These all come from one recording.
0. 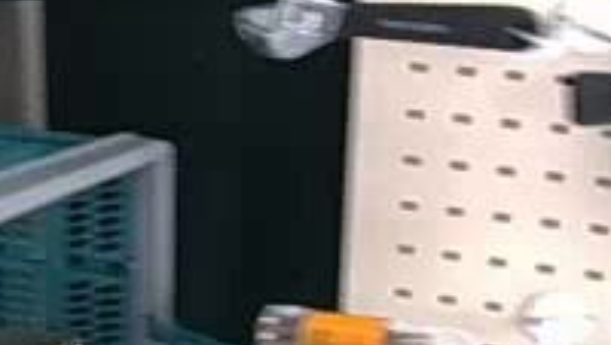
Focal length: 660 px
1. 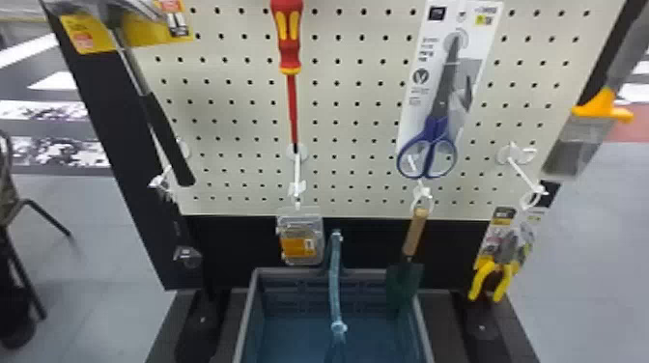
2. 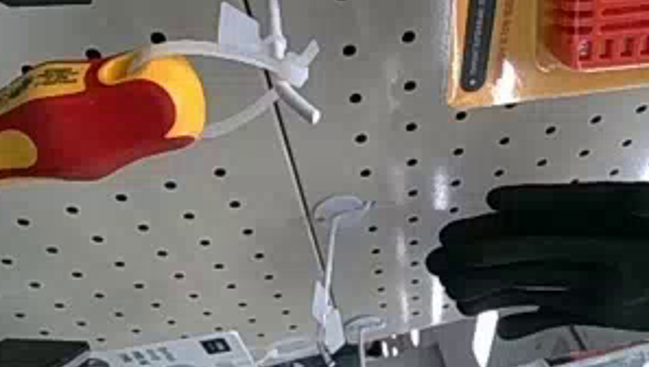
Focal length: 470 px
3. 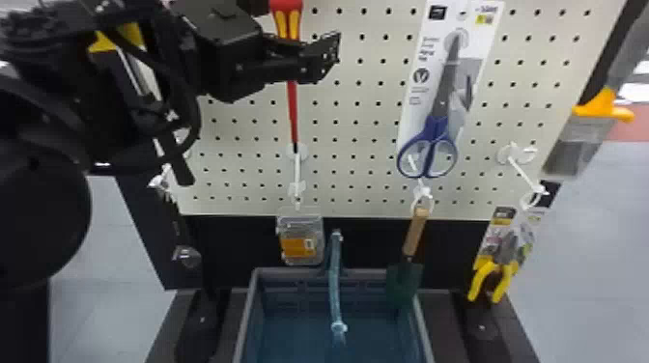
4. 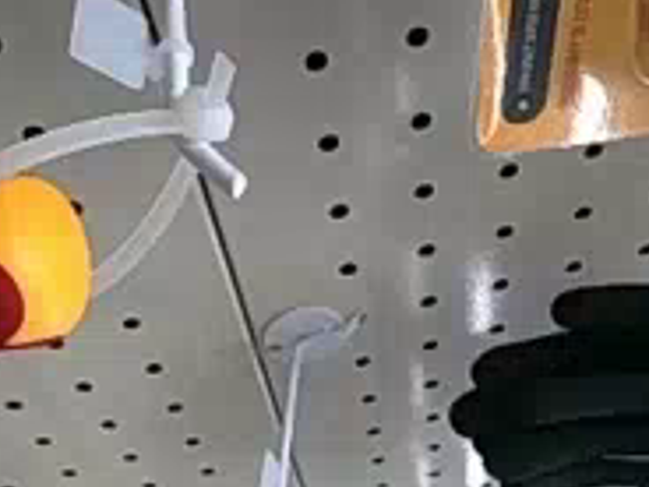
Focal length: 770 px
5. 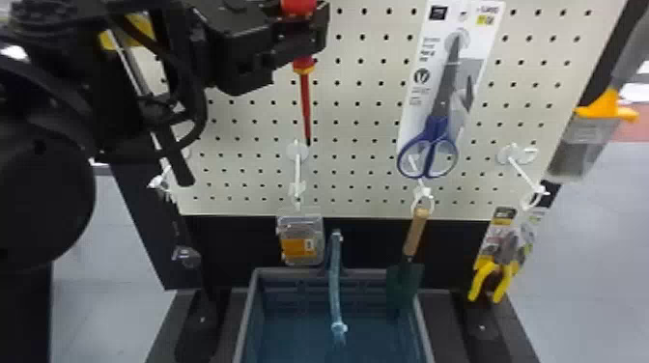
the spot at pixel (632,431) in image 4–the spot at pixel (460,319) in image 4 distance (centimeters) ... 9
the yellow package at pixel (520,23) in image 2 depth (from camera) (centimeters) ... 13
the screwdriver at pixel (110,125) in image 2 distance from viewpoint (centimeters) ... 12
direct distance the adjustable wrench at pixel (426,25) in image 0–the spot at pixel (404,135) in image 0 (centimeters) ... 10
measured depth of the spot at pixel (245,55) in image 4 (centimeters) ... 21
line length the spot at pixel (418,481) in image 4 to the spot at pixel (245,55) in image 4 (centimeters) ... 28
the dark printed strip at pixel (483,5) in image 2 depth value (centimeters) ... 13
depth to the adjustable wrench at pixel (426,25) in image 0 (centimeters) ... 33
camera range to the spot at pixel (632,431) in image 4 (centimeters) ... 25
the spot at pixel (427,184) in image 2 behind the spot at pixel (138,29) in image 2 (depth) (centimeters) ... 11
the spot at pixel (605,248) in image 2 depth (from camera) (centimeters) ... 23
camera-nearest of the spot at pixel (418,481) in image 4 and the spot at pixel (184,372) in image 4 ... spot at pixel (184,372) in image 4
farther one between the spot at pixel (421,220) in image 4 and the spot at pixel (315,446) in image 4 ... spot at pixel (315,446) in image 4
